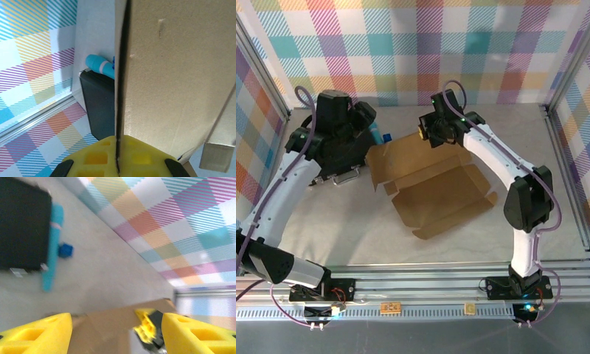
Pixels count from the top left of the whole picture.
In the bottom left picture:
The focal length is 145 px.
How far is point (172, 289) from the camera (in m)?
0.842
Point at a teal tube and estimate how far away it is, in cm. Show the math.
Position in the image: (51, 247)
Opposite edges: (46, 291), (59, 205)
Apparent size = sqrt((59 - 46)**2 + (291 - 205)**2) = 87 px
Real size ~ 23.4 cm
Distance = focal length * real size / apparent size = 145 * 23.4 / 87 = 39.0 cm
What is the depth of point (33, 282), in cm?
35.5
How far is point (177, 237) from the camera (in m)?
0.535
